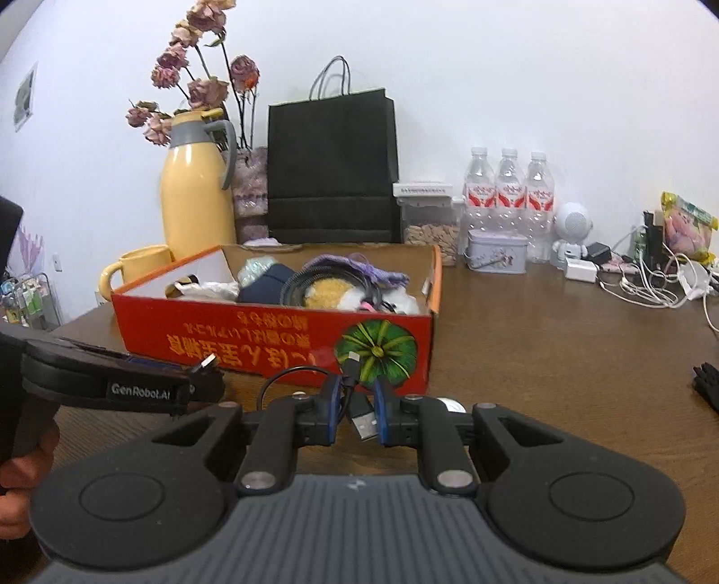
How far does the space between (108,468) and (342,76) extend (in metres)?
0.776

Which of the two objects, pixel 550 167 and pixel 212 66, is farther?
pixel 212 66

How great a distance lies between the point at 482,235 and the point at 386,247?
22.1 cm

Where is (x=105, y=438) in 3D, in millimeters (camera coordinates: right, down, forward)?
(-196, 107, 188)

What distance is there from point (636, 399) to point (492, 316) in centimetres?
20.5

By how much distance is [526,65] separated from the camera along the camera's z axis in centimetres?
50.8

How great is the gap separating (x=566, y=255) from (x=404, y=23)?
60.4cm

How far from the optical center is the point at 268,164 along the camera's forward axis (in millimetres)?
625

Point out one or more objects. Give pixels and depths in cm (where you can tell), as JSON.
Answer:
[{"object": "tin", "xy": [497, 254], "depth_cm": 54.1}, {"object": "yellow jug", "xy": [196, 198], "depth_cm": 51.1}, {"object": "black glove", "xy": [708, 387]}, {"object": "box", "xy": [270, 342], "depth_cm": 25.2}]

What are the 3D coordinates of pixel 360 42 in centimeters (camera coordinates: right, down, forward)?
(0.4, -56.7, 57.6)

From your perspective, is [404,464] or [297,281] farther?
[297,281]

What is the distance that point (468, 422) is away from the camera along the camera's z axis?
8.9 cm

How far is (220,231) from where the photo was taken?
0.557m

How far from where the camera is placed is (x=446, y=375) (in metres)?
0.274

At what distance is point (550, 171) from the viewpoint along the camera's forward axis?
55.0cm

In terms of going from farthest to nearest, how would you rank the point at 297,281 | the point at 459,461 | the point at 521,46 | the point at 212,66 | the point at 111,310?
the point at 212,66 > the point at 521,46 > the point at 111,310 > the point at 297,281 > the point at 459,461

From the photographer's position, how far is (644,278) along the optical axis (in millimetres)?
427

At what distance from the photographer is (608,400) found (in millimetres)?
212
